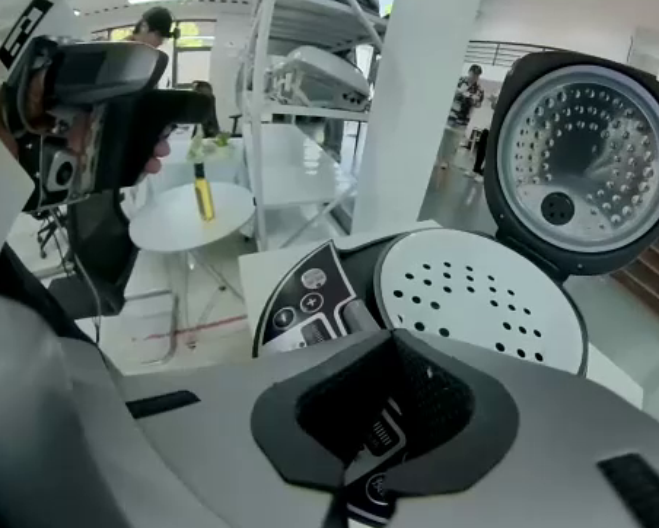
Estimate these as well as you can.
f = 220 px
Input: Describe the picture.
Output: A wide-angle view of a bright room shows an open cooking appliance with a dotted round plate, a gripper in the foreground, and people, a shelf and a small table behind.
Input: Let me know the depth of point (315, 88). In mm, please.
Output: 718
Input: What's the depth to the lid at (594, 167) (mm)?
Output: 117
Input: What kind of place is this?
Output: A bright indoor workspace
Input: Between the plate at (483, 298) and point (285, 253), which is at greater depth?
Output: point (285, 253)
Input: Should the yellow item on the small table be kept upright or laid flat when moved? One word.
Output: Upright
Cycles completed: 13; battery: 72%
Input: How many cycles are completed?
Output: 13 cycles
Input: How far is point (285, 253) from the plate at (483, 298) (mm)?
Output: 416
